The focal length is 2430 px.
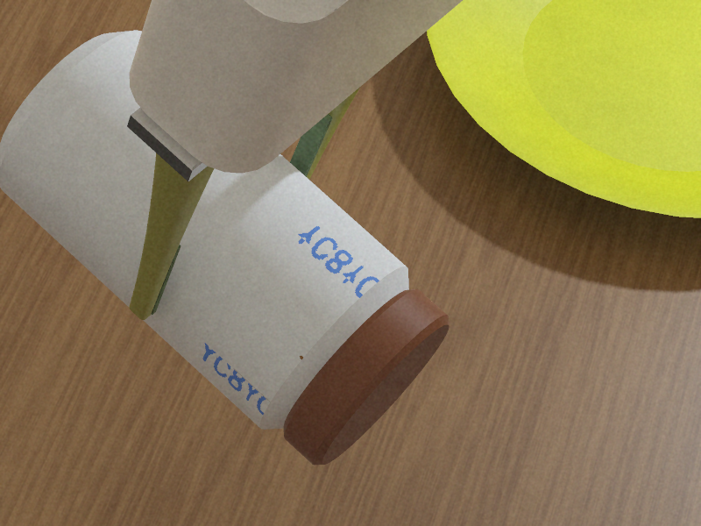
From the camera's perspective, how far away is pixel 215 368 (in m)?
0.683

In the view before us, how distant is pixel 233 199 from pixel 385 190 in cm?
21.6

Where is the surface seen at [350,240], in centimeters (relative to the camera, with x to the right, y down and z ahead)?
(0.0, -0.6, 68.1)

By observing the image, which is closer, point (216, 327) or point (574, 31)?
point (216, 327)

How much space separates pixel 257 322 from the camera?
2.196 feet

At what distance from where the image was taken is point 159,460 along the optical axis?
0.794m

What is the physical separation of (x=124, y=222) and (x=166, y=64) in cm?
12.1

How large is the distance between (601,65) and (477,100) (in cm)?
6.8

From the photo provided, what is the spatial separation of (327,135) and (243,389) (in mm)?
78

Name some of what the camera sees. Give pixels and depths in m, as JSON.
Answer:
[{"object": "jar", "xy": [238, 266], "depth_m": 0.671}]

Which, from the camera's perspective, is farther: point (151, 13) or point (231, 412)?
point (231, 412)

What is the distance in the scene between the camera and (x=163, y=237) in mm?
635

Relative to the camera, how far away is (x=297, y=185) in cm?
68.8

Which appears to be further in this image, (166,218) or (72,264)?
(72,264)

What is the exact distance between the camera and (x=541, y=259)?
0.873 m

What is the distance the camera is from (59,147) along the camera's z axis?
68.3 centimetres

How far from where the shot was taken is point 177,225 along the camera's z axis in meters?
0.629

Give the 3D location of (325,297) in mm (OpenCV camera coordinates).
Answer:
(-7, 10, 668)
